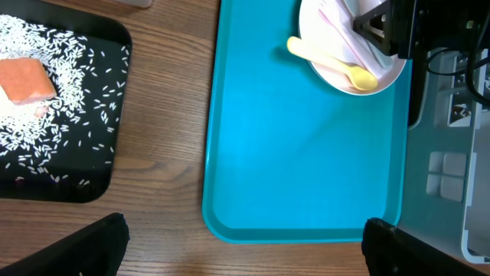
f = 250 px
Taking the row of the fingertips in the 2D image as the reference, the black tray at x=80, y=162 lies above it.
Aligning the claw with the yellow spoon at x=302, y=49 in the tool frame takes 7.0 cm to the right and 3.6 cm up.
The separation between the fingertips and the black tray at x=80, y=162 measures 25.5 cm.
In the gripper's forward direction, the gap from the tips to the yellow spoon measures 25.7 cm.
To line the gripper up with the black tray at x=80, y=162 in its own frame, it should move 18.3 cm to the left and 7.1 cm down.
